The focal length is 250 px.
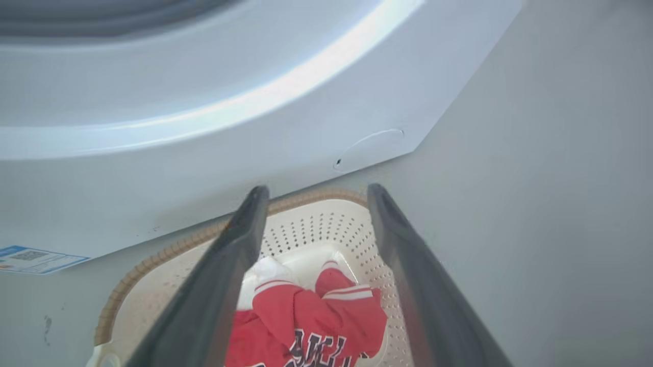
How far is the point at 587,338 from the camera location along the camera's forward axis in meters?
0.368

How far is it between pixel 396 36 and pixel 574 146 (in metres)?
0.589

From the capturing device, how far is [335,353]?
0.283 meters

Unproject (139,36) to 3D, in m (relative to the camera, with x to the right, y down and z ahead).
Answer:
(-0.113, -0.085, 0.149)

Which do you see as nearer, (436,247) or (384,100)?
(384,100)

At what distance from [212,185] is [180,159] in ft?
0.219

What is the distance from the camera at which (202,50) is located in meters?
0.174

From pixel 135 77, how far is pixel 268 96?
9.6 centimetres

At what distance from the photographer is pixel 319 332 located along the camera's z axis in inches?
10.93

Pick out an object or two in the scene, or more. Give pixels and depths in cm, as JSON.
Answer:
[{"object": "jersey", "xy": [316, 316], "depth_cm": 28.2}, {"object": "basket", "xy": [316, 224], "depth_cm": 33.1}]

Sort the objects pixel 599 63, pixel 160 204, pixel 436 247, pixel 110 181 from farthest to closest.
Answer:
pixel 599 63 → pixel 436 247 → pixel 160 204 → pixel 110 181

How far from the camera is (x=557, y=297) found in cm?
39.3

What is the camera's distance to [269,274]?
373 millimetres

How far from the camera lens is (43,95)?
156 millimetres

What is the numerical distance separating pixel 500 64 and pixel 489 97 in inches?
5.23

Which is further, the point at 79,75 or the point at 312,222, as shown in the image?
the point at 312,222

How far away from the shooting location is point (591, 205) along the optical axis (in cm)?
46.6

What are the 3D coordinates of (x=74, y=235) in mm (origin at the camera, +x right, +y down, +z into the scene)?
(-287, 67, 279)
